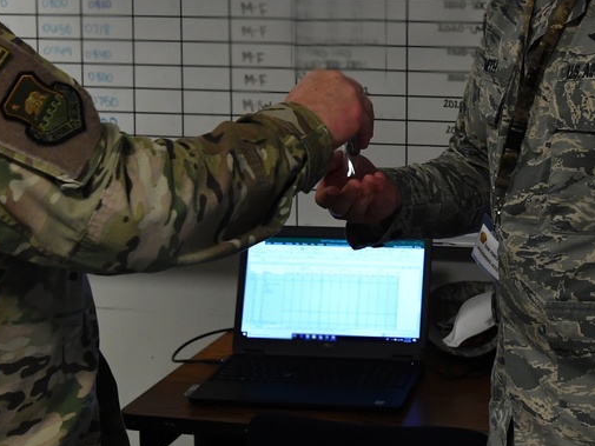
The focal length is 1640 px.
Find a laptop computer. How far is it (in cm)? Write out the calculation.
Location: (324, 324)
Opposite edges: (187, 392), (428, 279)
Size in the image = √((428 − 187)² + (392 − 279)²) = 266 px
Actual size ≈ 39.4 cm
Distance = focal length × actual size / size in the image = 1640 × 39.4 / 266 = 242.9 cm
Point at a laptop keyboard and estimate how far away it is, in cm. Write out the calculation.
Location: (315, 371)
Opposite edges: (218, 371), (411, 373)
Size in the image = √((411 − 218)² + (373 − 371)²) = 193 px
Actual size ≈ 27.8 cm
Distance = focal length × actual size / size in the image = 1640 × 27.8 / 193 = 236.2 cm
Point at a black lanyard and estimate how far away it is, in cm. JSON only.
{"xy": [549, 44], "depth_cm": 187.2}
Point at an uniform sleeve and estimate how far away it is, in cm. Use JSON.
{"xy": [54, 150], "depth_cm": 143.5}
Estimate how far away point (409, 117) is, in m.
2.53
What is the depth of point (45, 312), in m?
1.56
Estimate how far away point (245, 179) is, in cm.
148.8
